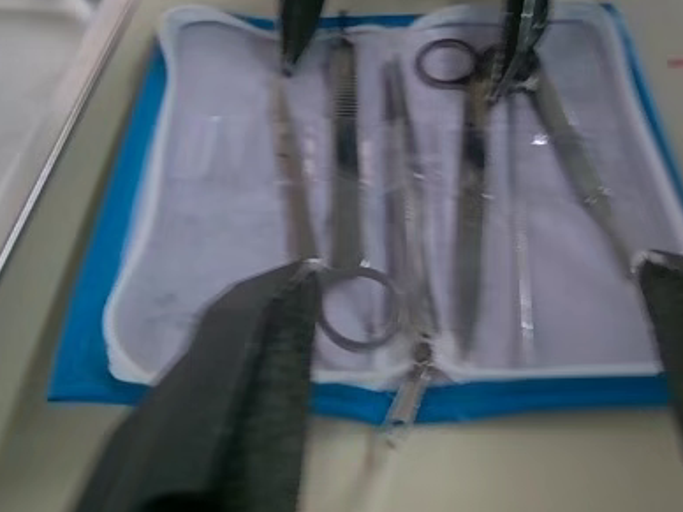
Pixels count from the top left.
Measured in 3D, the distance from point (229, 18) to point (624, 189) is 0.160 metres.
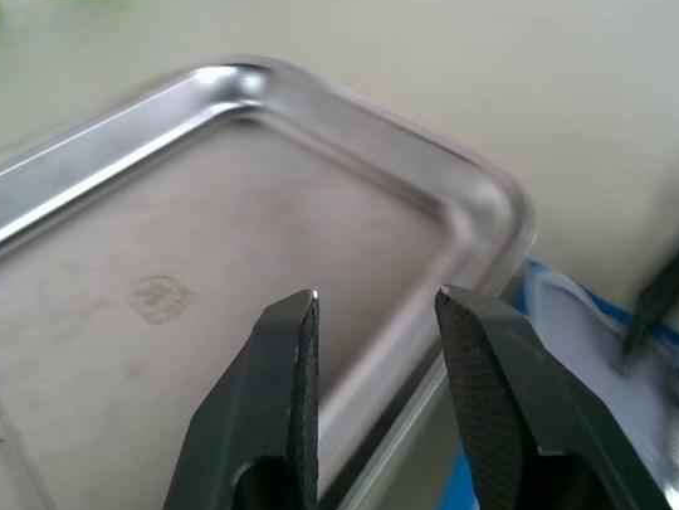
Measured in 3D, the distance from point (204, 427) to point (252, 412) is 0.006 metres.
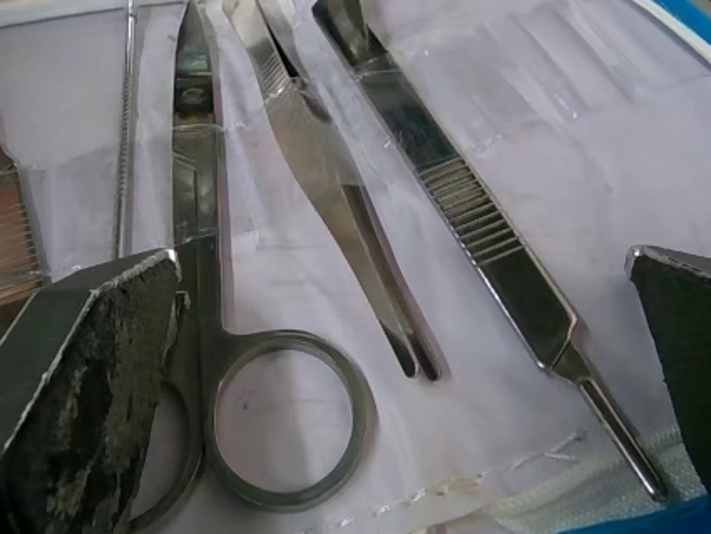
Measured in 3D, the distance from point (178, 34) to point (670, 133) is 0.111 metres.
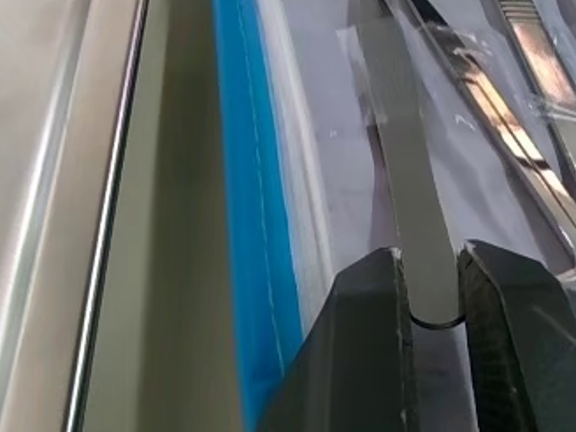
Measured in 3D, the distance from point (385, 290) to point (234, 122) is 0.058 metres.
